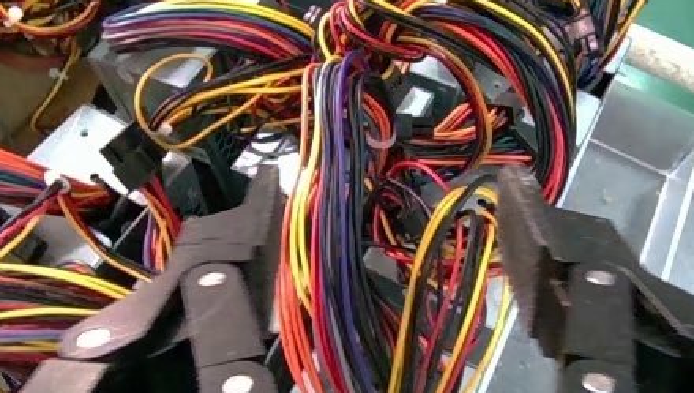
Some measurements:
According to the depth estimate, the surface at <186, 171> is 12.0 inches from the camera.
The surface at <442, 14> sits 8.9 inches from the camera.
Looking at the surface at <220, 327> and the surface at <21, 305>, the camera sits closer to the surface at <220, 327>.
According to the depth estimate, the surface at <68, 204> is 9.8 inches from the camera.
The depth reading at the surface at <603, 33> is 12.6 inches.
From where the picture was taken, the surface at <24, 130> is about 16.1 inches away.
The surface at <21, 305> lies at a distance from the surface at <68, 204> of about 2.1 inches.
